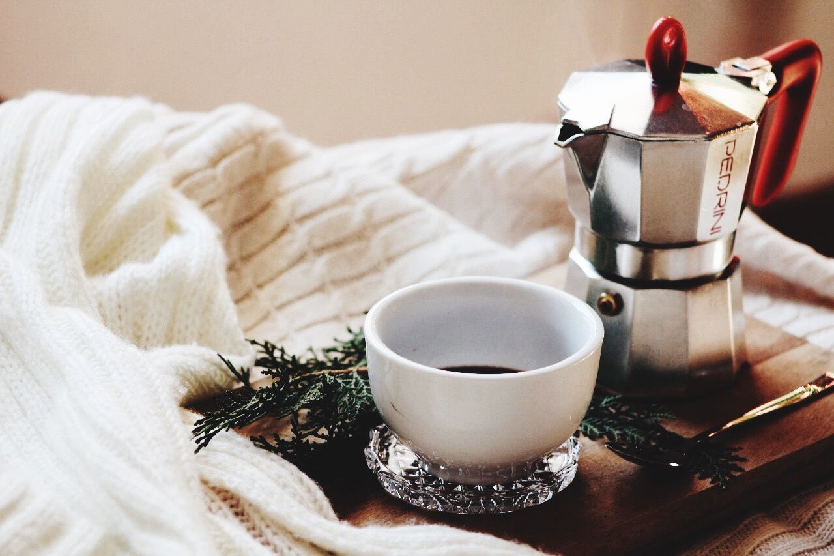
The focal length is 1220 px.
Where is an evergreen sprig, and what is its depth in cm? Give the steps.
Location: (350, 412)
Edge pixels: (204, 412), (738, 449)
Apparent span = √((738 − 204)² + (449 − 412)²) = 535 px
True span ≈ 21.6 cm
Distance = focal length × true span / apparent span = 1220 × 21.6 / 535 = 49.3 cm
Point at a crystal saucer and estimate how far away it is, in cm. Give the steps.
Location: (466, 495)
Edge pixels: (368, 467), (569, 483)
Apparent span = √((569 − 368)² + (483 − 467)²) = 202 px
True span ≈ 7.8 cm
Distance = focal length × true span / apparent span = 1220 × 7.8 / 202 = 47.1 cm
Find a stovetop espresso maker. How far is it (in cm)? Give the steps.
Location: (675, 201)
Edge pixels: (639, 395), (682, 27)
Apparent span = √((682 − 639)² + (395 − 27)²) = 371 px
True span ≈ 15.7 cm
Distance = focal length × true span / apparent span = 1220 × 15.7 / 371 = 51.6 cm
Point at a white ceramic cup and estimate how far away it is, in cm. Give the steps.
Location: (481, 402)
Edge pixels: (368, 372), (596, 371)
Apparent span = √((596 − 368)² + (372 − 371)²) = 228 px
True span ≈ 8.5 cm
Distance = focal length × true span / apparent span = 1220 × 8.5 / 228 = 45.5 cm
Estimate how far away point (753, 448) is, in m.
0.496
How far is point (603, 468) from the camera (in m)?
0.484
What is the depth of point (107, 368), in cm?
44.9
